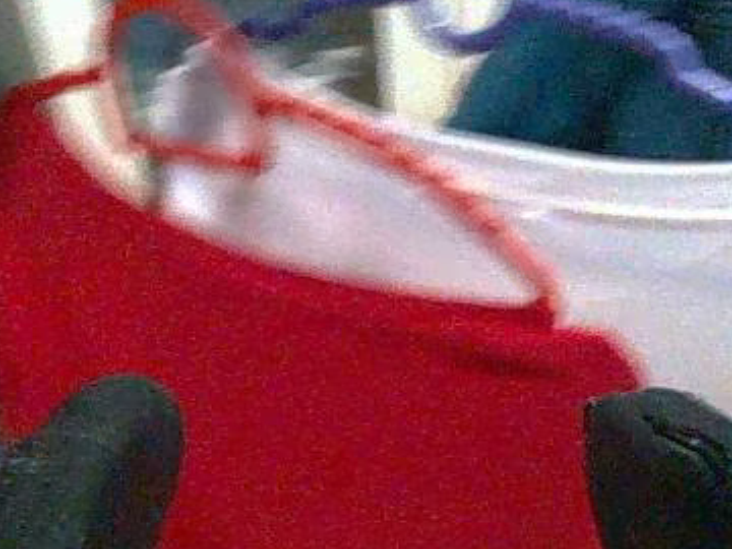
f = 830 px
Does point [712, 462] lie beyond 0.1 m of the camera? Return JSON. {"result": false}
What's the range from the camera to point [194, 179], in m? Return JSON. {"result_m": 0.382}
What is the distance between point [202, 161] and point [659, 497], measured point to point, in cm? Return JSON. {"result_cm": 30.5}
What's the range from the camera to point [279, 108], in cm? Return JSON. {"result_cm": 28.7}
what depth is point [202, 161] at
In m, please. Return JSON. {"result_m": 0.361}
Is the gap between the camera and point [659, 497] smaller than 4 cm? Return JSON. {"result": false}
